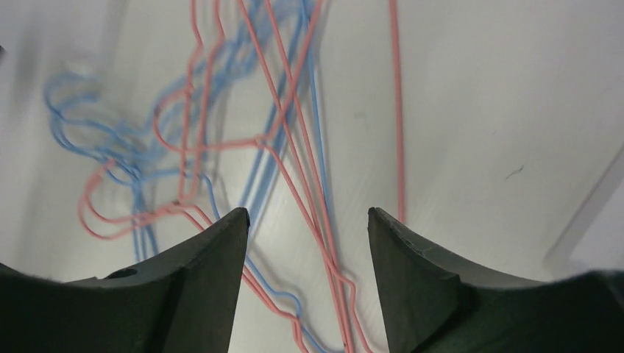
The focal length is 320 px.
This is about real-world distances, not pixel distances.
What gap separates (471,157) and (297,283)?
0.193m

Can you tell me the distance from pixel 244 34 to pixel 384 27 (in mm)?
127

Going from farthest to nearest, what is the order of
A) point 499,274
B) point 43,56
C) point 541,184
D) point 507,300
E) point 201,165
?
point 43,56 > point 201,165 > point 541,184 > point 499,274 > point 507,300

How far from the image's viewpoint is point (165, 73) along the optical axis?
0.315 metres

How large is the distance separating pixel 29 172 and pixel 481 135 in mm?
471

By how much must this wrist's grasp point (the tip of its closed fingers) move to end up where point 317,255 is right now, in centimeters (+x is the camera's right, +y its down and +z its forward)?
(0.8, 5.6, 14.9)

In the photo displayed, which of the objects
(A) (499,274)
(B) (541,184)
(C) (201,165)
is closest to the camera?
(A) (499,274)

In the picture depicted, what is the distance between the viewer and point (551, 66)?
0.815ft

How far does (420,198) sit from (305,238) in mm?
110

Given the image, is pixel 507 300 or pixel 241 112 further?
pixel 241 112

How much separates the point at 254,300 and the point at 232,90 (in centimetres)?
20.7

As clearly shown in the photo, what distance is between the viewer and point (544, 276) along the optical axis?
0.260 m

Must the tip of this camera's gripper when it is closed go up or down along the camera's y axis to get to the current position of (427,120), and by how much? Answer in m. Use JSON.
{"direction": "up", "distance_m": 0.066}

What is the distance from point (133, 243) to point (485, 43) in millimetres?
386

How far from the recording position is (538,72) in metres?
0.251

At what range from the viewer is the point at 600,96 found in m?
0.243

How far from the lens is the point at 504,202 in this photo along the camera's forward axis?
263mm

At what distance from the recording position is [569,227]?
9.96 inches

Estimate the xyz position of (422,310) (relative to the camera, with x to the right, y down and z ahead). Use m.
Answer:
(0.027, 0.033, 0.078)

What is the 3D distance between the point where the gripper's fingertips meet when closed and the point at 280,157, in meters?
0.155

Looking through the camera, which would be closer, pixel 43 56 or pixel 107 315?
pixel 107 315

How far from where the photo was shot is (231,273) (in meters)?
0.117

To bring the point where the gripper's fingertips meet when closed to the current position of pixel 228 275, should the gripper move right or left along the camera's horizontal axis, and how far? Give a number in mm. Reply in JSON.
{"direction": "left", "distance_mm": 28}

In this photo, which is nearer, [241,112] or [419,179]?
[419,179]

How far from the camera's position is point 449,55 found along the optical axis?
263 millimetres

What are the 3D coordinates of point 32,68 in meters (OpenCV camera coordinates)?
(-0.304, -0.120, 0.345)

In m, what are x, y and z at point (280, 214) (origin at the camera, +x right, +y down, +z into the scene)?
(-0.028, 0.035, 0.302)
